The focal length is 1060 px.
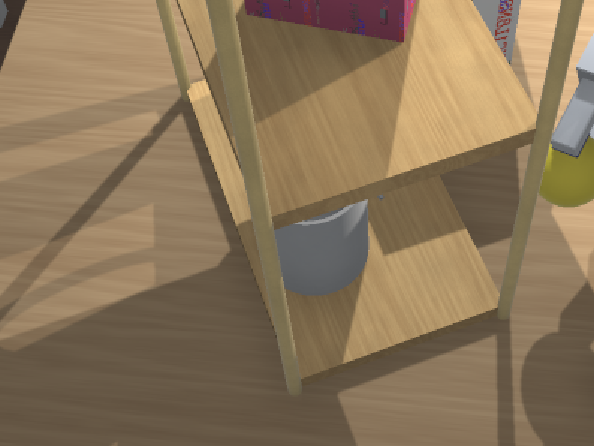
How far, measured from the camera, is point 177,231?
861 millimetres

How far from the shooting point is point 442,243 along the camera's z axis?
32.30 inches

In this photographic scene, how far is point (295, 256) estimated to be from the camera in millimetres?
755

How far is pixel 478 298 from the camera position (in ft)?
2.61

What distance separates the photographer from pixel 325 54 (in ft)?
2.05

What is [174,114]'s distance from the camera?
3.017 feet

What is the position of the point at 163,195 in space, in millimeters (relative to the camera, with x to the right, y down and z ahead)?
(-110, -23, 879)

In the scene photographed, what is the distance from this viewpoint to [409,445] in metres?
0.76

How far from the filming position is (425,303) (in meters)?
0.80

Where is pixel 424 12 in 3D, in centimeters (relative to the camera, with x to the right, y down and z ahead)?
(7.7, -12.8, 63.6)

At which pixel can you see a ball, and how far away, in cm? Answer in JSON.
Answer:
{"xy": [573, 175], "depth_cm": 70.7}
